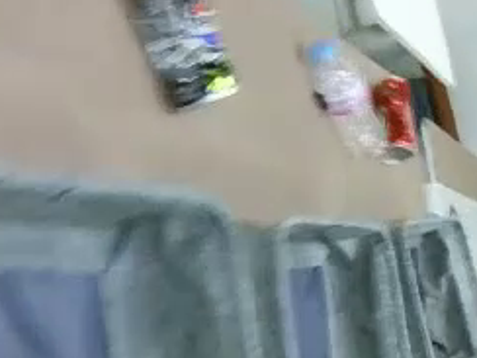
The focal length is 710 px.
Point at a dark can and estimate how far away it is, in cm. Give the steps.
Position in the image: (186, 38)
Endpoints: (145, 53), (219, 25)
Apparent size = sqrt((219 - 145)^2 + (53 - 25)^2) = 79 px
Physical size ≈ 6.4 cm
Distance = focal length * physical size / apparent size = 710 * 6.4 / 79 = 57.5 cm
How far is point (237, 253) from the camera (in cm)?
44.5
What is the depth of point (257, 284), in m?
0.501
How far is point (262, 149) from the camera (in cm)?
69.2
